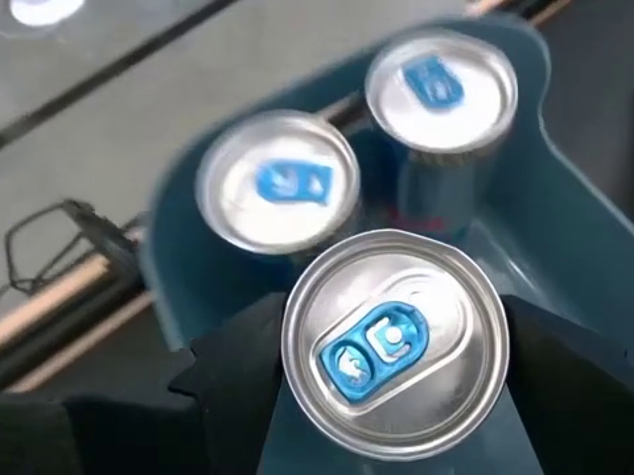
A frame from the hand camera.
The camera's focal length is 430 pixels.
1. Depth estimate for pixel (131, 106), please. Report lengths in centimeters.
149.7 centimeters
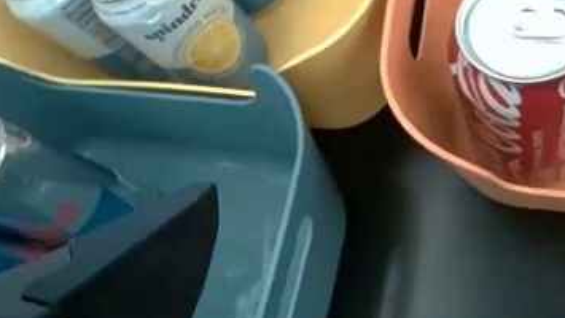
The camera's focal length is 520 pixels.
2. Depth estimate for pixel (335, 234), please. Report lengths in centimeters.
28.7 centimeters
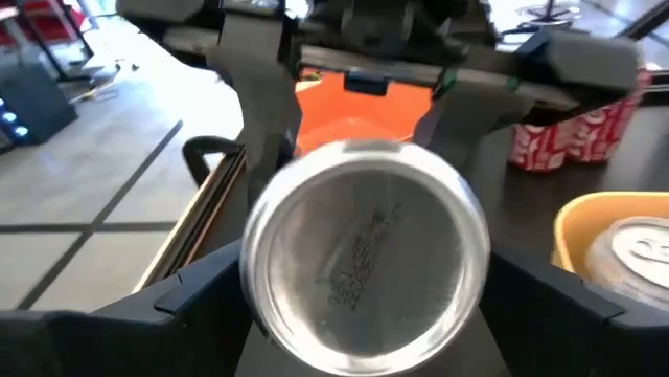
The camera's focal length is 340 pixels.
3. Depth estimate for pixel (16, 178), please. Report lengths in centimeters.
226.2 centimeters
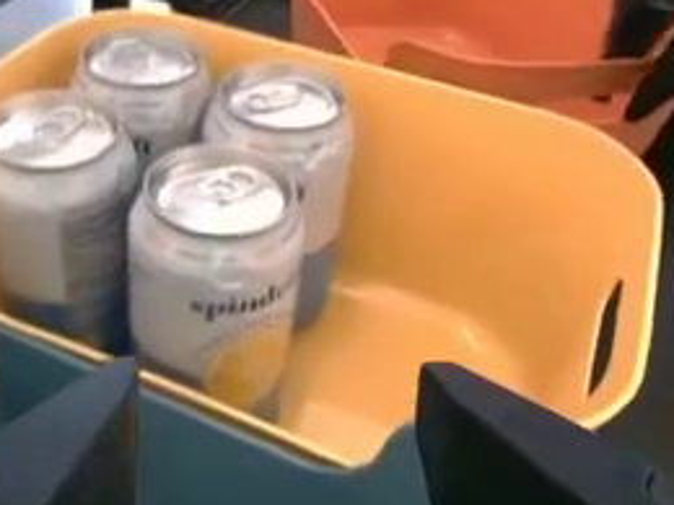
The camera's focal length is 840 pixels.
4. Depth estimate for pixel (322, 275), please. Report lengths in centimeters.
40.6 centimeters
